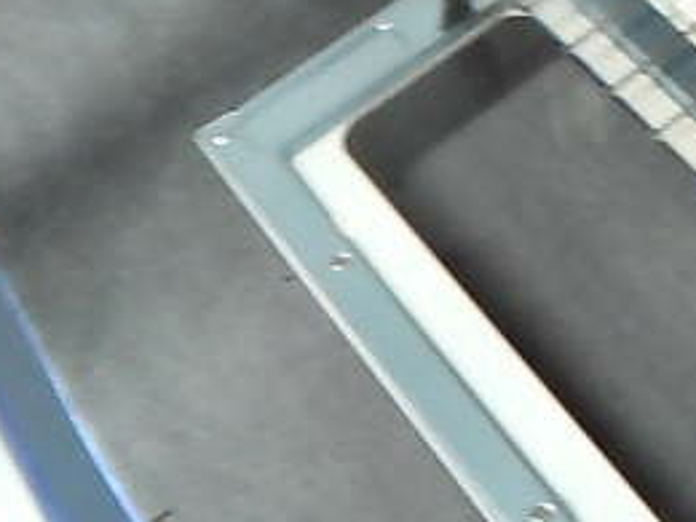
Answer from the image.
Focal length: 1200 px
> What's the straight distance from the spot at pixel (x=445, y=153) over to the spot at pixel (x=301, y=247)?
A: 13.1 centimetres B: 8.6 centimetres
B
> Compared to the spot at pixel (x=306, y=378), how much farther from the lens is the spot at pixel (x=68, y=4)?
A: 5.9 centimetres B: 1.4 centimetres C: 2.9 centimetres D: 12.3 centimetres
D
> How far back from the lens is the spot at pixel (x=520, y=178)?
A: 47.7 centimetres B: 82.4 centimetres C: 142.3 centimetres D: 27.6 centimetres
A
